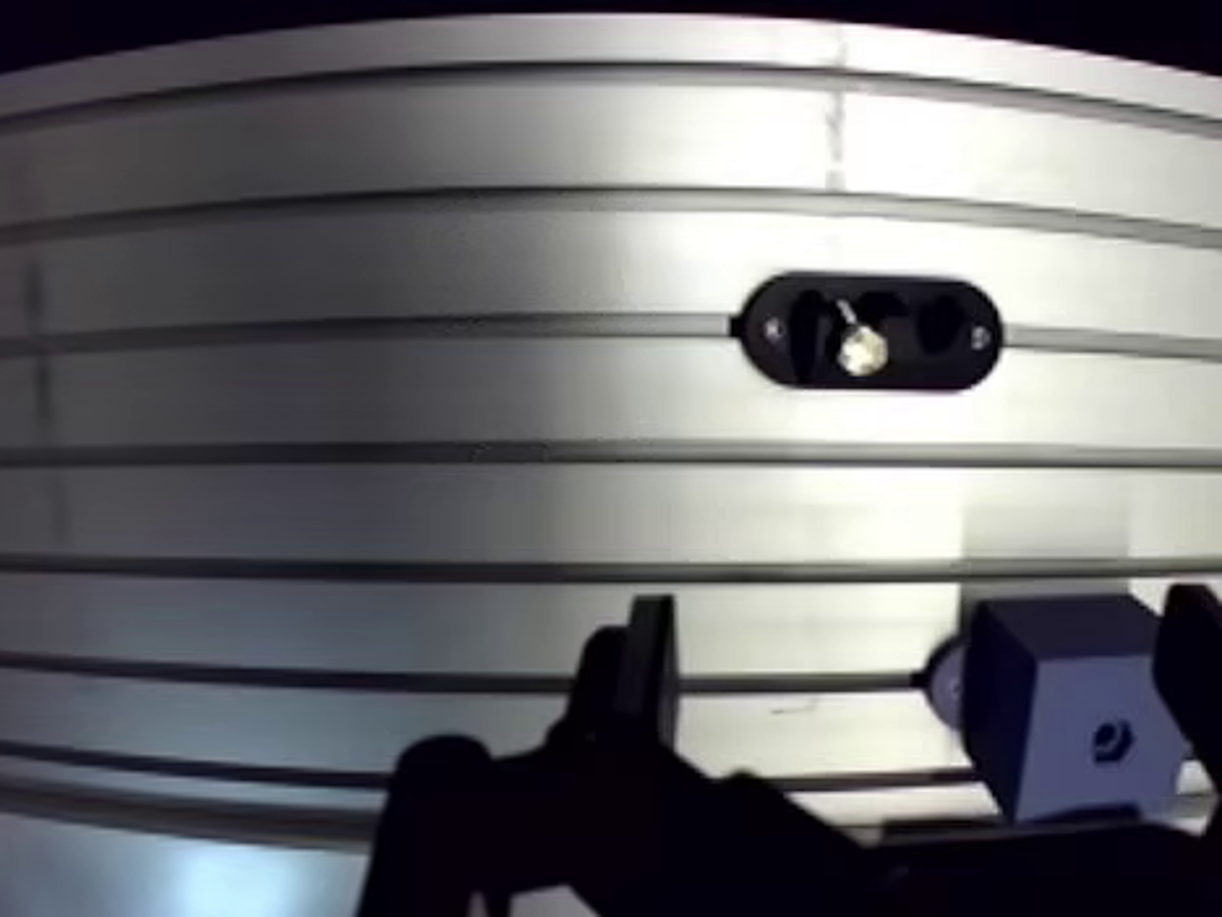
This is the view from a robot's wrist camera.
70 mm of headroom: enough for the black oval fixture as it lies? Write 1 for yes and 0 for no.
1
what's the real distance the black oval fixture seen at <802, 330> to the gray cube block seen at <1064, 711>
around 175 mm
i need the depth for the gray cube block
around 361 mm
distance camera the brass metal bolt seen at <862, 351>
around 340 mm
